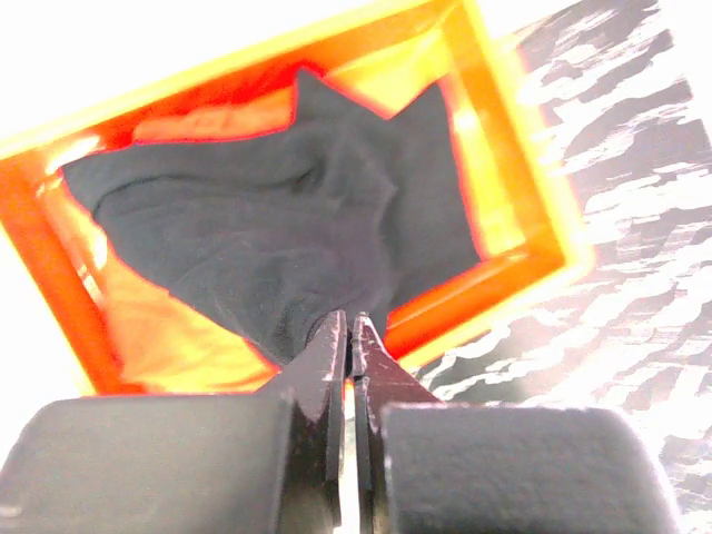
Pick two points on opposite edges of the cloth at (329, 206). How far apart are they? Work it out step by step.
Real span ~ 31.3 cm
Edges: (146, 279), (453, 158)
Span in pixels = sqrt((453 - 146)**2 + (279 - 158)**2) = 330 px
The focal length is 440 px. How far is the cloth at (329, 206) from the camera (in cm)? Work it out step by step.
Depth = focal length * real span / span in pixels = 440 * 31.3 / 330 = 41.7 cm
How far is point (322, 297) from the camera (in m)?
0.372
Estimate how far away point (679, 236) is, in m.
0.528
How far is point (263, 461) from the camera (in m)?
0.033
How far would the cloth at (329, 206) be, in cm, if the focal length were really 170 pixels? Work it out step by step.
Depth = focal length * real span / span in pixels = 170 * 31.3 / 330 = 16.1 cm
